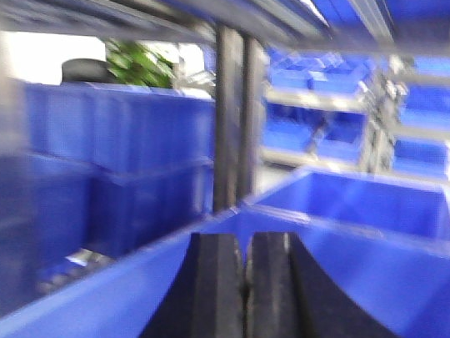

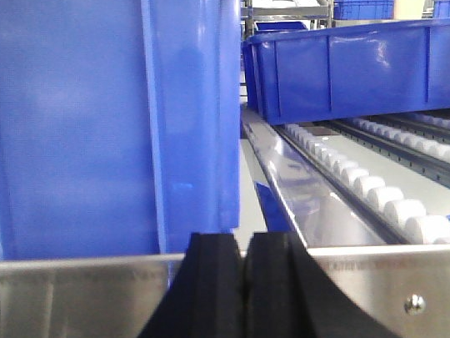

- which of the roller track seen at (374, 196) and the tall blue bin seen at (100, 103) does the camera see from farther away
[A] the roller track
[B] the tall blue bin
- [A] the roller track
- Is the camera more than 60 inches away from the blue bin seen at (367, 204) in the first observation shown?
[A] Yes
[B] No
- [B] No
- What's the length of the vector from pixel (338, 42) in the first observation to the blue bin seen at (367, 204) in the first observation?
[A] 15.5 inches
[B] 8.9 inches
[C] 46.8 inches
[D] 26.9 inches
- [A] 15.5 inches
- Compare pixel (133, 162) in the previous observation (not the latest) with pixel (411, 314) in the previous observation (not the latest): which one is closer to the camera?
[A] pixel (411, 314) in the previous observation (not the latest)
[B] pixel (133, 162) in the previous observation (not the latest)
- [A] pixel (411, 314) in the previous observation (not the latest)
